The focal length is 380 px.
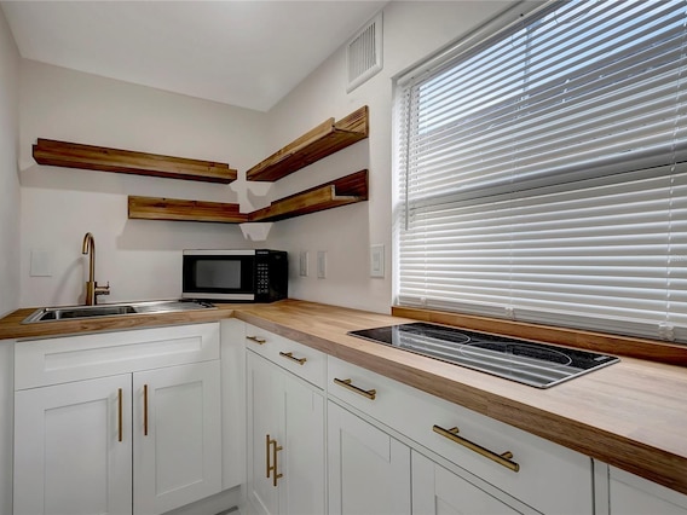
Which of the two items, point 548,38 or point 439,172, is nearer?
point 548,38

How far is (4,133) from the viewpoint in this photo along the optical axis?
1624mm

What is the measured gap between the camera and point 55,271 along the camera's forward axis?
2008 millimetres

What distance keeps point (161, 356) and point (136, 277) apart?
80 centimetres

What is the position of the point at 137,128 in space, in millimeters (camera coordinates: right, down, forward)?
(-1262, -786, 2266)

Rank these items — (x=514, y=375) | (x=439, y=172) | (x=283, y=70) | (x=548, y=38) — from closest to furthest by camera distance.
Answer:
(x=514, y=375), (x=548, y=38), (x=439, y=172), (x=283, y=70)

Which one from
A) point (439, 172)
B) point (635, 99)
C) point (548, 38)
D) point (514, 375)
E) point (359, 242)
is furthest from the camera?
point (359, 242)

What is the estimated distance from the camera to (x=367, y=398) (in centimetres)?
104

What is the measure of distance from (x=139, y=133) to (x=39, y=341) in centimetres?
139

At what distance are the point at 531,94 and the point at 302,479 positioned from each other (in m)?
1.48

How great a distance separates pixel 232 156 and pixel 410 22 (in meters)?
1.52

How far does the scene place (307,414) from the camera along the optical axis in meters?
1.30

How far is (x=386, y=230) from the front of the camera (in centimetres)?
167

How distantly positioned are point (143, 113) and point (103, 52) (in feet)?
1.34

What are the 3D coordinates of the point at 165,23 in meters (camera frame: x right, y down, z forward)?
(-0.82, -1.08, 1.71)

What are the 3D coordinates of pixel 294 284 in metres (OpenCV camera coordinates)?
(-0.32, 0.17, 2.41)

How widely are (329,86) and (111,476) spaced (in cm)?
209

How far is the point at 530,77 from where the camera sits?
3.95ft

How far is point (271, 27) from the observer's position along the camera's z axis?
1.77 m

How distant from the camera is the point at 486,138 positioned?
52.2 inches

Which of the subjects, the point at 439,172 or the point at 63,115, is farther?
the point at 63,115

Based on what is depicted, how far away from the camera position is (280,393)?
1477 mm
